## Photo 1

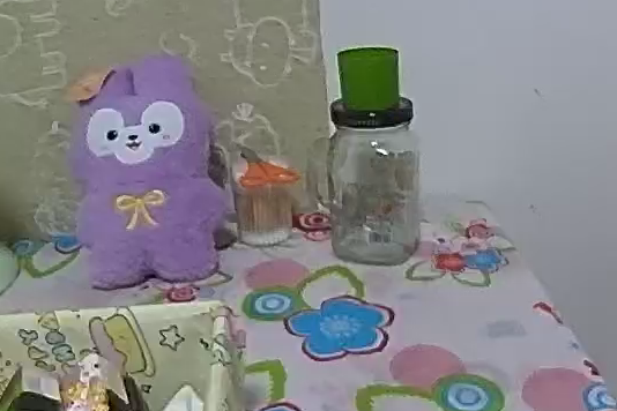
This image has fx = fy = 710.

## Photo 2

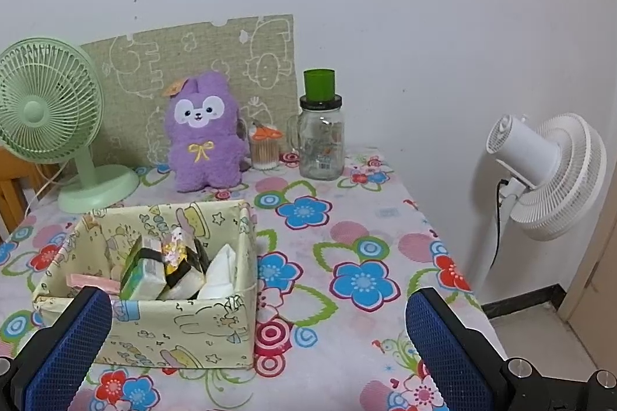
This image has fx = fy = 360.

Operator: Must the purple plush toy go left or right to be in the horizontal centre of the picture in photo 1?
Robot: Right
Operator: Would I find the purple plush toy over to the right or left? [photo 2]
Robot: Left
